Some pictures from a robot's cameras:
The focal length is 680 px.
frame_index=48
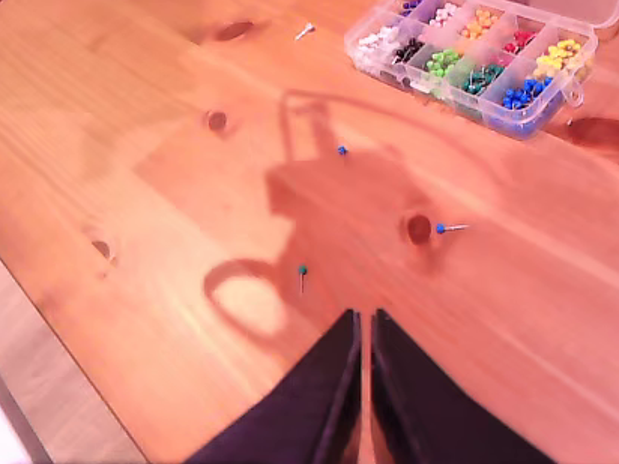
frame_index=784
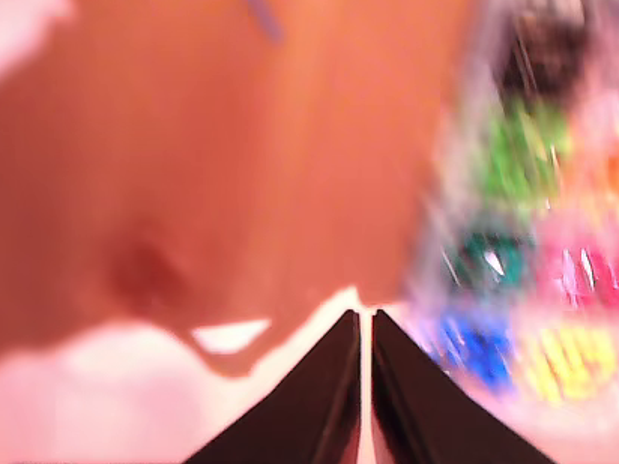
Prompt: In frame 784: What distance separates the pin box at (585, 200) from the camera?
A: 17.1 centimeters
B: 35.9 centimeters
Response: A

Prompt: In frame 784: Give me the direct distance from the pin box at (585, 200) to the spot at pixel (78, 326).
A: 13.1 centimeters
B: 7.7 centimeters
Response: A

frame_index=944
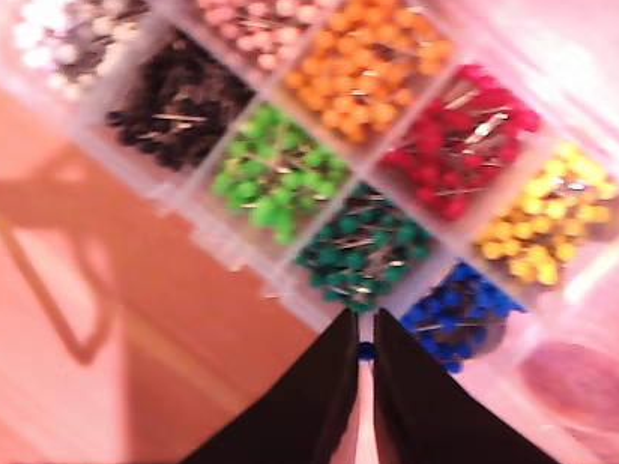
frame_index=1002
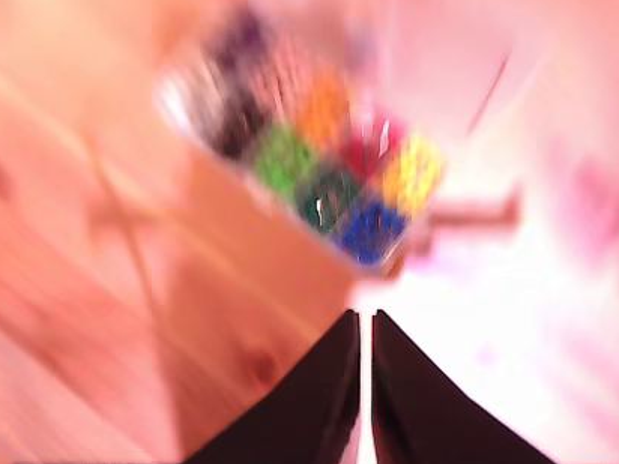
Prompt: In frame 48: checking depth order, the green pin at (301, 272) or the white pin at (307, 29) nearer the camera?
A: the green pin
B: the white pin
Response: A

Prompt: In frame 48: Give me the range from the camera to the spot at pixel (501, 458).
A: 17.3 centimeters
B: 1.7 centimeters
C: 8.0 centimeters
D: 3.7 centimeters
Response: C

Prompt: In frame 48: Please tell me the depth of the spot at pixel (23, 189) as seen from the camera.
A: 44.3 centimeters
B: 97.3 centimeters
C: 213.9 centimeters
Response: A

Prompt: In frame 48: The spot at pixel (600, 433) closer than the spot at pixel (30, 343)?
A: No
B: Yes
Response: B

